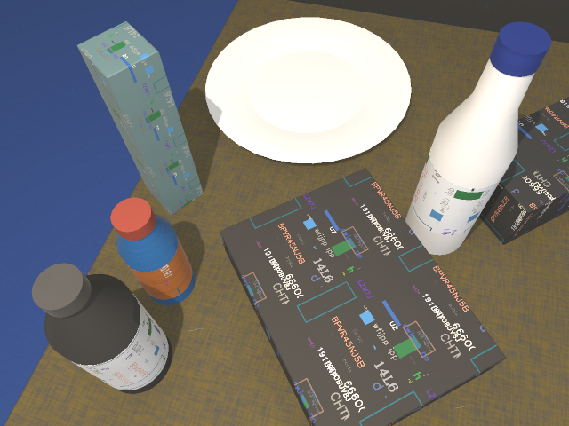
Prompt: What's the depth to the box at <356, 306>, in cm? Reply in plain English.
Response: It's roughly 40.0cm from the lens.

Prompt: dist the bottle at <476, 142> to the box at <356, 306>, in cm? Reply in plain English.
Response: Roughly 16.2cm in a straight line.

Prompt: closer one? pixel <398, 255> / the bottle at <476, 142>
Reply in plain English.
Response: It's the bottle at <476, 142>.

